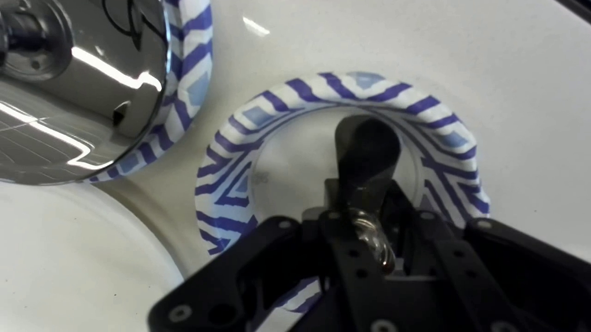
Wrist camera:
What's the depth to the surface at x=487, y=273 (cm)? 8.9 centimeters
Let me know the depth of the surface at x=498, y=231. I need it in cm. 11.6 centimeters
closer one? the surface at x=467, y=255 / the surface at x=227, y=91 The surface at x=467, y=255
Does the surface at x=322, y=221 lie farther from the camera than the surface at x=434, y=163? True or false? False
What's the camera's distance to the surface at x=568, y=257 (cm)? 10.3 centimeters
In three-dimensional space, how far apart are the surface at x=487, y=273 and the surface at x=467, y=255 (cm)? 0.8 centimeters
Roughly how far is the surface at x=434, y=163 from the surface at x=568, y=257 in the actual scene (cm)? 8.7 centimeters
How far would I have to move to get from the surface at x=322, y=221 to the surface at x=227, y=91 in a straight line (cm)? 9.7 centimeters
